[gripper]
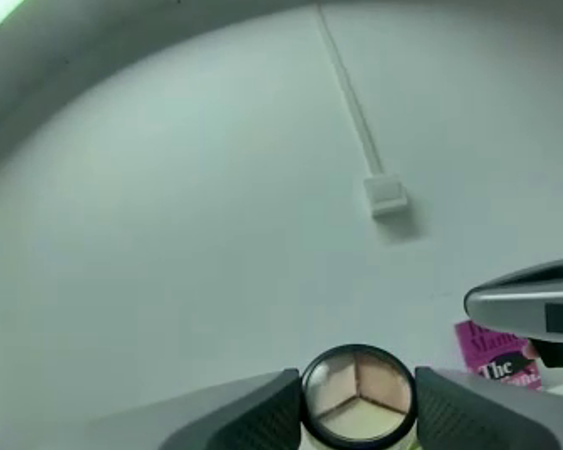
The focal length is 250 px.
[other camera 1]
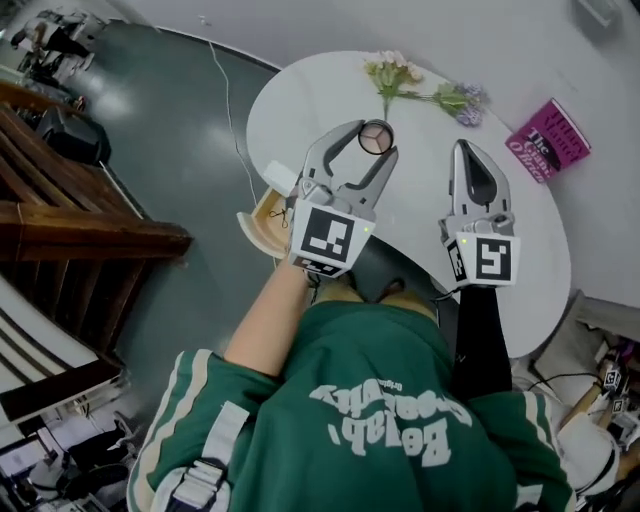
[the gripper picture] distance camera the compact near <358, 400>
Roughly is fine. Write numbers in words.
Eight centimetres
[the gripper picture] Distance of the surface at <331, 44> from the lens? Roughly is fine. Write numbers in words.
Seventy-four centimetres
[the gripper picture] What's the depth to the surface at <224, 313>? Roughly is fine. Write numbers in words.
Sixty centimetres
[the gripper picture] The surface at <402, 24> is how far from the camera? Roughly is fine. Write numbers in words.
Seventy-two centimetres
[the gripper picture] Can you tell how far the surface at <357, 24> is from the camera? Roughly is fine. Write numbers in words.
Seventy-five centimetres
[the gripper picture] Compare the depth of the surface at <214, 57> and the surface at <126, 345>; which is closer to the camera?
The surface at <126, 345>
